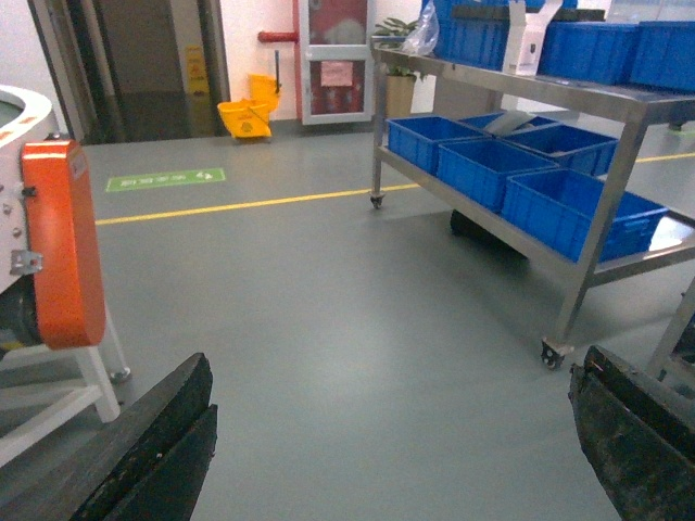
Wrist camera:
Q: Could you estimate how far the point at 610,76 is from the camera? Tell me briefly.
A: The z-distance from the camera to the point at 610,76 is 145.2cm.
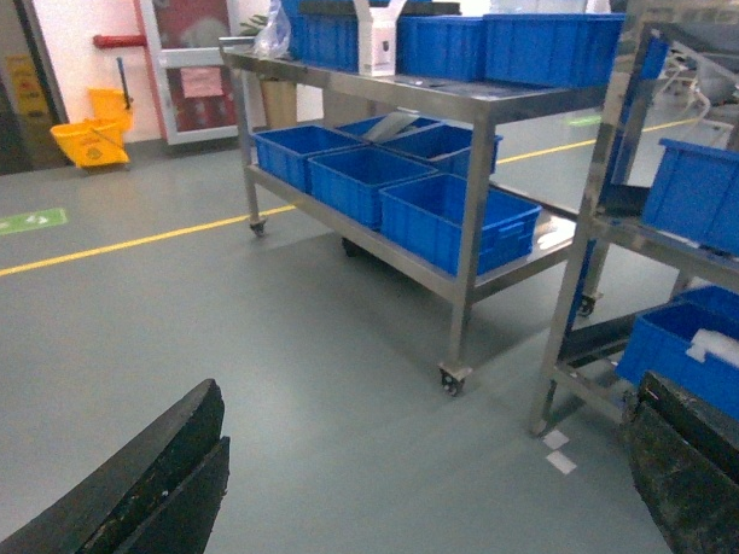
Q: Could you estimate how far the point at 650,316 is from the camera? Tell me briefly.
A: The z-distance from the camera to the point at 650,316 is 120.6cm.
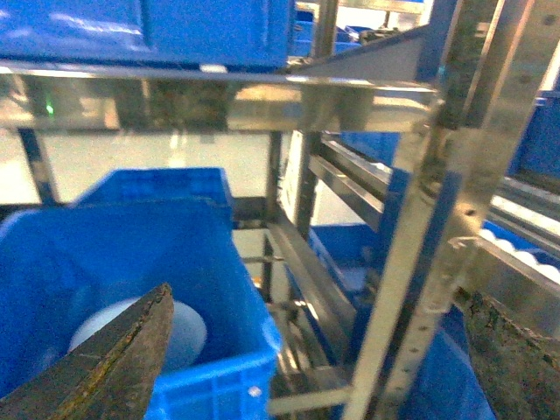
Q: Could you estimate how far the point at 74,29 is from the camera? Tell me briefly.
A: The z-distance from the camera to the point at 74,29 is 27.5cm.
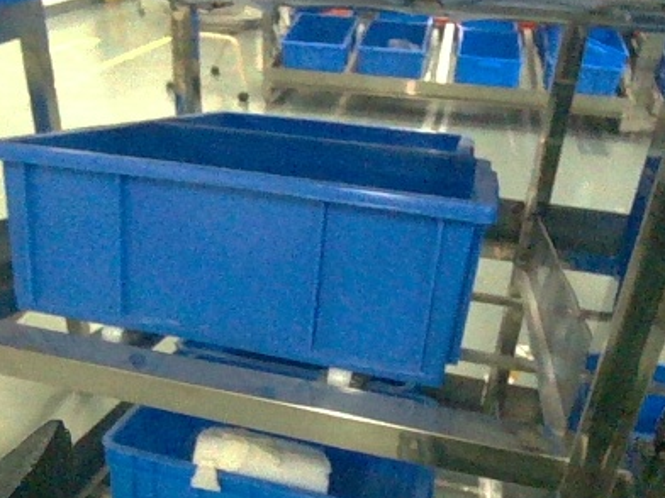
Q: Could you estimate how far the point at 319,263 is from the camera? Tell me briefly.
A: The z-distance from the camera to the point at 319,263 is 60.8cm.
